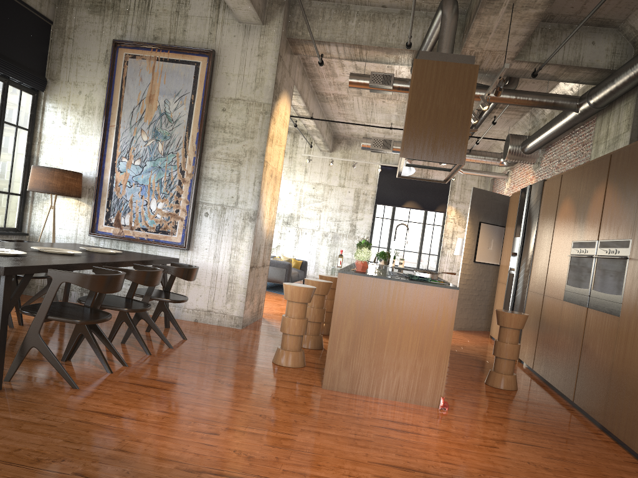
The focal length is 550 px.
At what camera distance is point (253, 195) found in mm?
8529

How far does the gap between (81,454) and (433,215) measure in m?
17.0

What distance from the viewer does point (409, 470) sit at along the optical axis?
395 centimetres

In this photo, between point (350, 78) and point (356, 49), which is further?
point (350, 78)

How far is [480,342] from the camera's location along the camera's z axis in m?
10.8

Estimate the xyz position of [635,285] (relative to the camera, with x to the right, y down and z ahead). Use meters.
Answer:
(3.05, 0.28, 5.32)

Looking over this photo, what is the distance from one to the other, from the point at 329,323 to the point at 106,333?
3623 millimetres

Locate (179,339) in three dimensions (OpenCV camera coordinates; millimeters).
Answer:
(-1822, 1084, 7226)

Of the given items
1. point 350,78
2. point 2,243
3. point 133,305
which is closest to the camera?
point 133,305

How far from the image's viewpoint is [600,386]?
18.9 feet

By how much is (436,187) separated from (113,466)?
1703 centimetres

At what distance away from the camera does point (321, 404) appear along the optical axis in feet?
17.1

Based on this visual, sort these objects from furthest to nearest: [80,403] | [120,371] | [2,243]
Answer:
[2,243] > [120,371] > [80,403]

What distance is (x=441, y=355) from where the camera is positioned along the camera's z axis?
5.65 m

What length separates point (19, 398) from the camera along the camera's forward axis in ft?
14.1

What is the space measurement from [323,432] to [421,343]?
5.41 ft

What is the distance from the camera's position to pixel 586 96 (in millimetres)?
8691

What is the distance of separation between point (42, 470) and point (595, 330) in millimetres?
5517

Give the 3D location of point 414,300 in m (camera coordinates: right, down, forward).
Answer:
(0.98, 0.45, 5.67)

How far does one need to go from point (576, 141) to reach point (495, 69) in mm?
2805

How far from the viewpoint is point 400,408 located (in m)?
5.47

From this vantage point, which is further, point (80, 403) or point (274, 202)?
point (274, 202)

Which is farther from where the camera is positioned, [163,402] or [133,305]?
[133,305]
